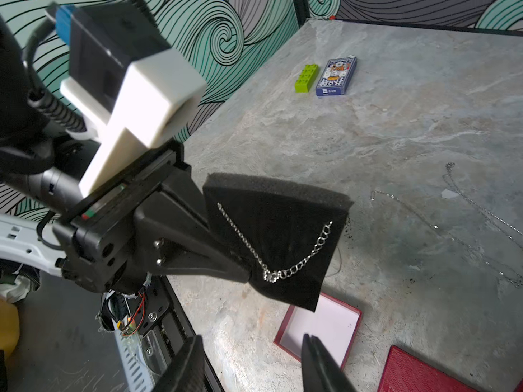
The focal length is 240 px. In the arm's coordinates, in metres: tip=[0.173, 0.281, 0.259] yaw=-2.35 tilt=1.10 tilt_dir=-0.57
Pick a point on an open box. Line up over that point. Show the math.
Open box: at (328, 324)
Where the gripper would land: (327, 378)
Offset right in the picture ≈ 0.010 m
Offset up in the picture ≈ 0.057 m
Picture right, in the arm's axes = (cos(yaw), sin(yaw)) = (cos(-2.35), sin(-2.35)) = (-0.703, -0.711)
Picture up, in the arm's axes = (-sin(yaw), cos(yaw)) = (0.711, -0.703)
Move = offset right × picture right + offset up × picture up = 0.010 × (-0.703, -0.711) + 0.057 × (0.711, -0.703) = (0.033, -0.047) m
New position = tip + move = (0.173, 0.281) + (0.033, -0.047) = (0.206, 0.234) m
Length of the move = √(0.033² + (-0.047)²) = 0.057 m
Lined up before the move (within 0.02 m)? 0.057 ≥ 0.02, so no
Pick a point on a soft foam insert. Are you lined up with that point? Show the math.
Soft foam insert: at (287, 223)
Where the gripper would land: (327, 378)
Offset right in the picture ≈ 0.017 m, after correcting for the viewing angle (in raw pixels, the point is left of the landing spot)
Offset up in the picture ≈ 0.060 m
Picture right, in the arm's axes = (cos(yaw), sin(yaw)) = (cos(-2.35), sin(-2.35)) = (-0.703, -0.711)
Picture up, in the arm's axes = (-sin(yaw), cos(yaw)) = (0.711, -0.703)
Move = offset right × picture right + offset up × picture up = 0.017 × (-0.703, -0.711) + 0.060 × (0.711, -0.703) = (0.031, -0.054) m
New position = tip + move = (0.173, 0.281) + (0.031, -0.054) = (0.204, 0.227) m
Length of the move = √(0.031² + (-0.054)²) = 0.062 m
Lined up (within 0.02 m)? 0.062 ≥ 0.02, so no
